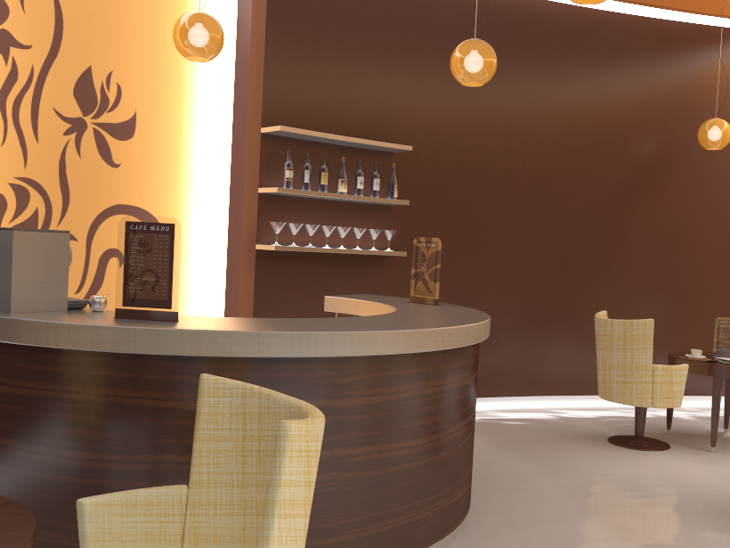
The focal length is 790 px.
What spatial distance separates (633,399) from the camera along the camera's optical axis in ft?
19.1

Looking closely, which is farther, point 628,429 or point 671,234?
point 671,234

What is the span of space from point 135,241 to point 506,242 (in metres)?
4.62

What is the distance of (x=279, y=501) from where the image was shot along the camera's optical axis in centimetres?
188

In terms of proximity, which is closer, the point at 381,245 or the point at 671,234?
the point at 381,245

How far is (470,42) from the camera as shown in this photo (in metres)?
4.90

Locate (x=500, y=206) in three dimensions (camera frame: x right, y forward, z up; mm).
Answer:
(1247, 7207, 621)

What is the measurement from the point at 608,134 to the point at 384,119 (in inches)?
93.2

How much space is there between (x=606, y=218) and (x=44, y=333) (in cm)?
582

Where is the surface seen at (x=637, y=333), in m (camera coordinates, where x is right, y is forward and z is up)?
(2.02, 5.75, -0.44)

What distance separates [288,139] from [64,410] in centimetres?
346

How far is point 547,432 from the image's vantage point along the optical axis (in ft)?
20.9

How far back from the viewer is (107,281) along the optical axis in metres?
5.90

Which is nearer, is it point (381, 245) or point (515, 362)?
point (381, 245)

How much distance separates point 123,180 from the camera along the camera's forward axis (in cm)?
595

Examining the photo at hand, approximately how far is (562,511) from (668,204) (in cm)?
431

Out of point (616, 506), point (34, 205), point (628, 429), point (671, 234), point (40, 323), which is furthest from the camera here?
point (671, 234)

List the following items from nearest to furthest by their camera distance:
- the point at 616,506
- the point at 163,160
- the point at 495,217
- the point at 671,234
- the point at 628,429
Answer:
the point at 616,506 → the point at 163,160 → the point at 628,429 → the point at 495,217 → the point at 671,234

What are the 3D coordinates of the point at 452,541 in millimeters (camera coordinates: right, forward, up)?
(436, 3898, -1328)

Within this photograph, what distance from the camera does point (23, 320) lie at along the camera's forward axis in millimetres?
3041

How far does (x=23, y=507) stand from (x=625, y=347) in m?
4.63

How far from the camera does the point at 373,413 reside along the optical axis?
3.28 meters

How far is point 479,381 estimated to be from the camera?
7.22 metres
